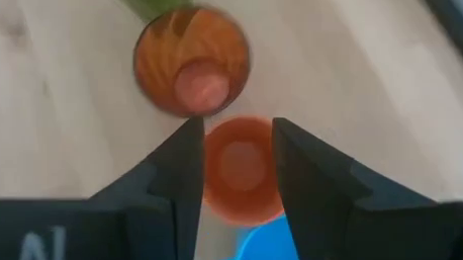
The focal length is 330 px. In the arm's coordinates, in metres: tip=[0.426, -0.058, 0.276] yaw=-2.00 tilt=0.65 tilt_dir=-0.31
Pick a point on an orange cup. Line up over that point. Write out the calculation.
Orange cup: at (205, 32)
Spot straight below the gripper: (240, 166)
Offset right in the picture: about -0.030 m
Offset up in the picture: about 0.115 m
Picture right, in the arm's axes = (cos(yaw), sin(yaw)) = (cos(-2.00), sin(-2.00)) = (-0.416, -0.909)
Picture up, in the arm's axes = (-sin(yaw), cos(yaw)) = (0.909, -0.416)
Move = offset right * picture right + offset up * picture up = -0.030 * (-0.416, -0.909) + 0.115 * (0.909, -0.416) = (0.117, -0.021) m
New position = tip + move = (0.426, -0.058) + (0.117, -0.021) = (0.543, -0.079) m
Length of the move = sqrt(0.117^2 + (-0.021)^2) = 0.119 m
Lined up to begin with (within 0.02 m)? 0.119 >= 0.02, so no
